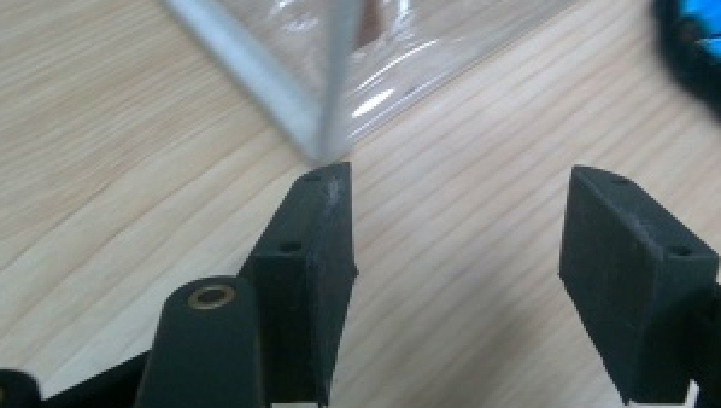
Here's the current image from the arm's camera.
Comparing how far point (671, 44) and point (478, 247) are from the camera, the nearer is point (478, 247).
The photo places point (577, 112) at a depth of 14.3cm.
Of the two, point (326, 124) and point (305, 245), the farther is point (326, 124).
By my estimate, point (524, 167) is 13.7cm from the camera.
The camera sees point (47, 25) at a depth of 17.4cm.
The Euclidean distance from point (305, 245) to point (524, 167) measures 8.1cm.
